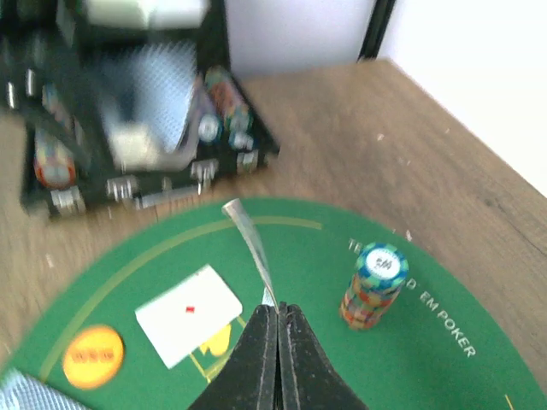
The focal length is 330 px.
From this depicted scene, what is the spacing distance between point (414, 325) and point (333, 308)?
0.083m

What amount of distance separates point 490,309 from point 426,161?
0.756 feet

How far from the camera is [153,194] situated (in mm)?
404

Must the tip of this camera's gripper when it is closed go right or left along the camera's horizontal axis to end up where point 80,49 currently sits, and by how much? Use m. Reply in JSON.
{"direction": "left", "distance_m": 0.102}

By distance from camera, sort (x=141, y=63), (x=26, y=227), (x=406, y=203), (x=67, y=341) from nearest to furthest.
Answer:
(x=141, y=63)
(x=67, y=341)
(x=26, y=227)
(x=406, y=203)

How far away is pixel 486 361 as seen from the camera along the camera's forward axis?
32.1 centimetres

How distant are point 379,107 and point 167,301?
0.466 meters

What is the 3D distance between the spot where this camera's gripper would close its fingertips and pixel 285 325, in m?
0.015

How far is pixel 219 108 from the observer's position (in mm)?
475

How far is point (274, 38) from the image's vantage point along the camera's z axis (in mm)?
635

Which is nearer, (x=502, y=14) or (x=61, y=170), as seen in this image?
(x=61, y=170)

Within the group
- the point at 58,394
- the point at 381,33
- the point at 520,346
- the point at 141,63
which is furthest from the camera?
the point at 381,33

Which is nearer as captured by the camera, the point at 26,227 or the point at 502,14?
the point at 26,227

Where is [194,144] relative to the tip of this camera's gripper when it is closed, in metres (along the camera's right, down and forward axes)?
(-0.049, -0.071, 0.108)

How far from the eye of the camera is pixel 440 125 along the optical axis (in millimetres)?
564

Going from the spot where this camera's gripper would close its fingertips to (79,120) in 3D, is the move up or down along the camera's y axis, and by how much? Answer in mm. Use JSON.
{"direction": "up", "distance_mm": 80}

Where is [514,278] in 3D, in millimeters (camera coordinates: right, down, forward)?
(284, 86, 385)

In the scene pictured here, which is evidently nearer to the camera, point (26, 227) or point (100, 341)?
point (100, 341)

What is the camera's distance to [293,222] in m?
0.407

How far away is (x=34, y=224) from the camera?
37.6cm

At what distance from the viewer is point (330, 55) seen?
0.716 metres

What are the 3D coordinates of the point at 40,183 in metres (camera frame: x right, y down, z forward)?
(-0.263, -0.025, 0.375)

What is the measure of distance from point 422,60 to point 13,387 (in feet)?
2.411

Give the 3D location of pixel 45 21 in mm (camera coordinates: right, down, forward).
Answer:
(-109, -88, 159)

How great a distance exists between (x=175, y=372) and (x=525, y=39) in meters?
0.591

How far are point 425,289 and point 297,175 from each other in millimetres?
211

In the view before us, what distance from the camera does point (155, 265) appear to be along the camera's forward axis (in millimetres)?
356
